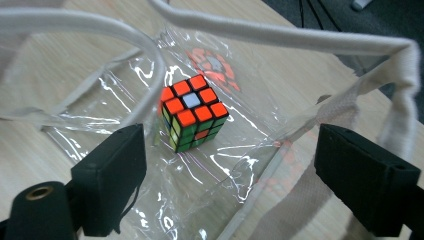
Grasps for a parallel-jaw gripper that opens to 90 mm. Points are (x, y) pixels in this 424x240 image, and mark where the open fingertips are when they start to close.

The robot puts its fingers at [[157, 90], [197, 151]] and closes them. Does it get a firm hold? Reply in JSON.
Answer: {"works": true}

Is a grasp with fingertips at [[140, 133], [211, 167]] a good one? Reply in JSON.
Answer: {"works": false, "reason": "slips"}

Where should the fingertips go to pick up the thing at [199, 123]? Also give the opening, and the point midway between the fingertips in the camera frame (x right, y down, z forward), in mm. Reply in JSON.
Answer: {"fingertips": [[158, 99], [227, 132]], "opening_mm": 90, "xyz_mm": [-22, -4, 254]}

